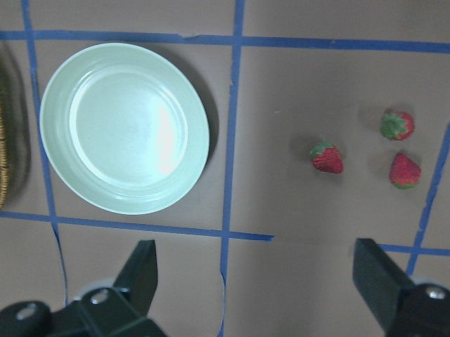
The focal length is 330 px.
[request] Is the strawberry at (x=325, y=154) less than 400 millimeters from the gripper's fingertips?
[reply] Yes.
